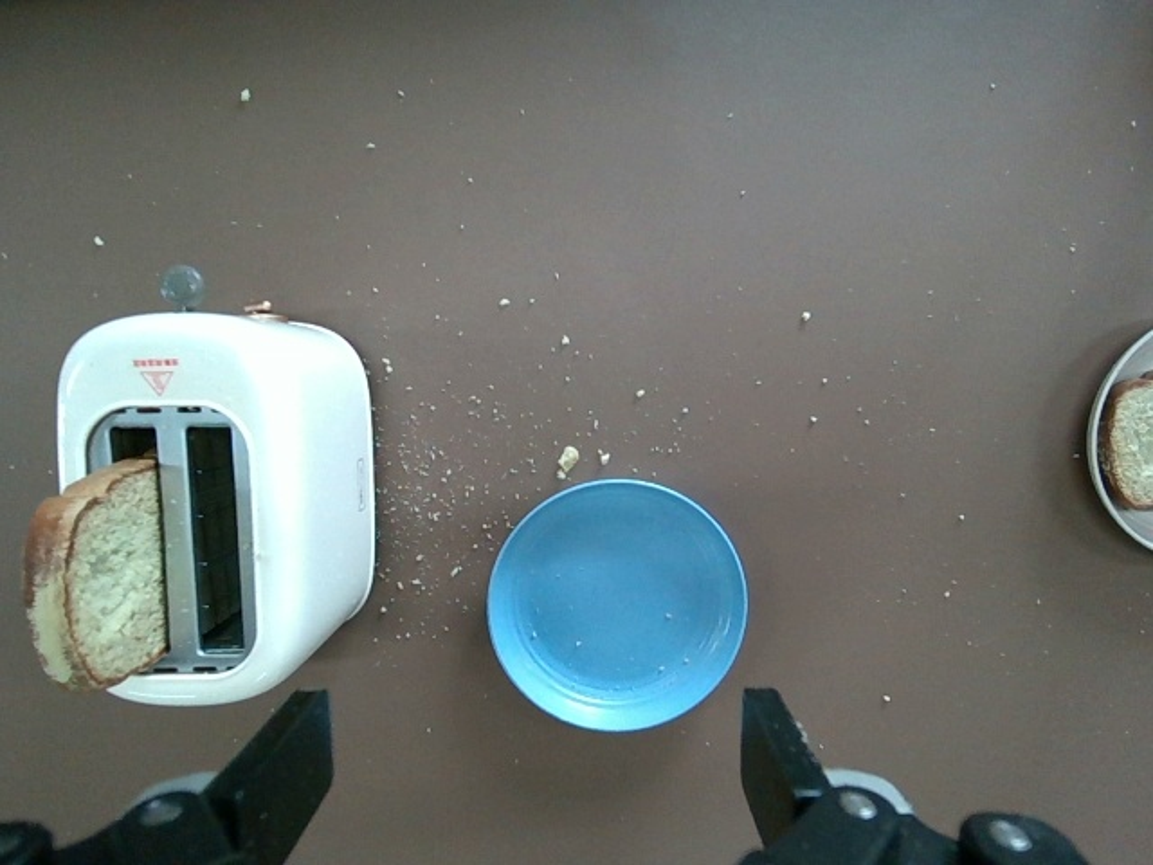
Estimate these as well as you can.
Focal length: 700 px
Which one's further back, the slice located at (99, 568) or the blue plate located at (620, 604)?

the blue plate

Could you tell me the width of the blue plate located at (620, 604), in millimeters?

~198 mm

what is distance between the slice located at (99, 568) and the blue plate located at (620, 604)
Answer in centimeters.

~34.5 cm

